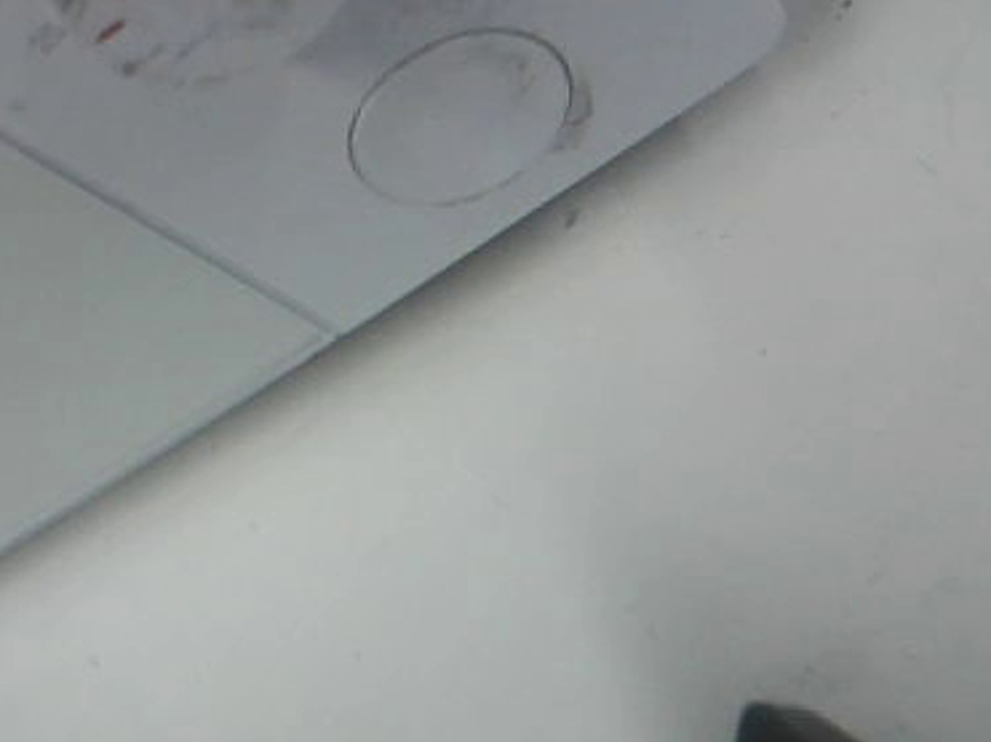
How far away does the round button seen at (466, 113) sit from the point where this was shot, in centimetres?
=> 20
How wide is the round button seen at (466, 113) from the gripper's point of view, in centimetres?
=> 4
